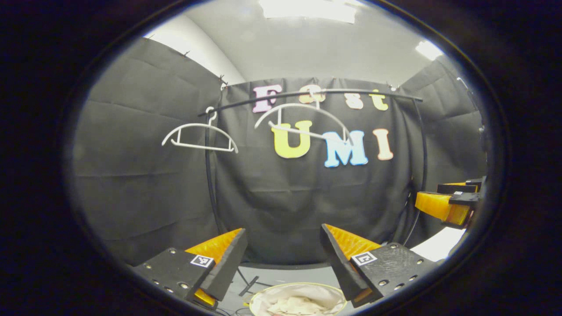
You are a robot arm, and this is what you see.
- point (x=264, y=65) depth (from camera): 202.6 centimetres
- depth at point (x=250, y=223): 96.3 centimetres
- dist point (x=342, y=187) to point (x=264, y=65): 256.6 centimetres
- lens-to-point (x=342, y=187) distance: 89.8 centimetres
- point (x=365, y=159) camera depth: 90.5 centimetres
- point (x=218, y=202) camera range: 103.6 centimetres
